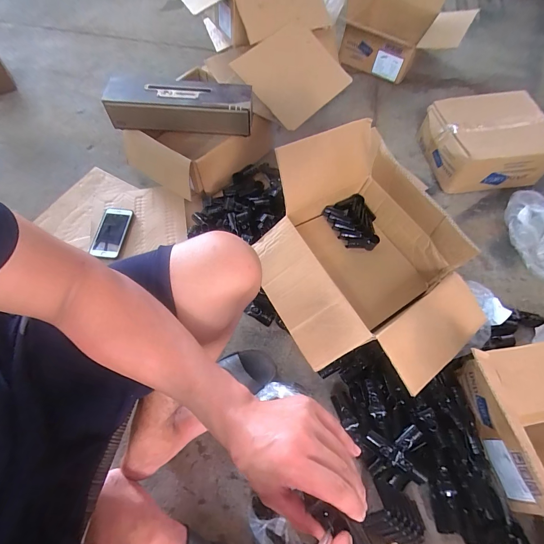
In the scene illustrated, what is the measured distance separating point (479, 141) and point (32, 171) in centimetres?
153.1

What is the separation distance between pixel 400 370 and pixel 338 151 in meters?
0.480

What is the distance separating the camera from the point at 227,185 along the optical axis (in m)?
0.966

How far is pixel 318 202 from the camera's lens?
2.454 feet

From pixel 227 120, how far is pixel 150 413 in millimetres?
764

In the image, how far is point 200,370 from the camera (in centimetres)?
34.3

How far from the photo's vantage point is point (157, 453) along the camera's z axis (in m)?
0.542

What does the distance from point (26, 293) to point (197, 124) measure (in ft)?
2.430

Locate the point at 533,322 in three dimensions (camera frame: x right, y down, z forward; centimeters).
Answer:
(68.0, 13.0, 80.5)

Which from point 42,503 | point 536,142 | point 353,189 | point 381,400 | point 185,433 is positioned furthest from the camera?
point 536,142

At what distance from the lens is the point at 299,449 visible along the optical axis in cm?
27.6

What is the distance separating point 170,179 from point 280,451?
0.897m

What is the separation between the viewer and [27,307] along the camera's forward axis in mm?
315

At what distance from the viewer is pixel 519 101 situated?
1.096 meters

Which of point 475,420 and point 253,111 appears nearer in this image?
point 475,420

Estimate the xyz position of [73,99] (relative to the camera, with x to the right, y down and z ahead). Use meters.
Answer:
(-0.864, -0.751, 1.350)

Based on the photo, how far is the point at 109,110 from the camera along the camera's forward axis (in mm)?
912

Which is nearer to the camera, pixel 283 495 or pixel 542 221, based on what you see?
pixel 283 495

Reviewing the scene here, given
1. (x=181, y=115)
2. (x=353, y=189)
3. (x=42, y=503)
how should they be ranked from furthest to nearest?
(x=181, y=115) → (x=353, y=189) → (x=42, y=503)

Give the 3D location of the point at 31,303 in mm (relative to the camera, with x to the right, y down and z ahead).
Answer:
(-242, 32, 312)

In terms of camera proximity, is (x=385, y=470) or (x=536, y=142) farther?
(x=536, y=142)

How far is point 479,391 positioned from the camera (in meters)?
0.636

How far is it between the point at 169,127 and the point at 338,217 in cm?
55.9
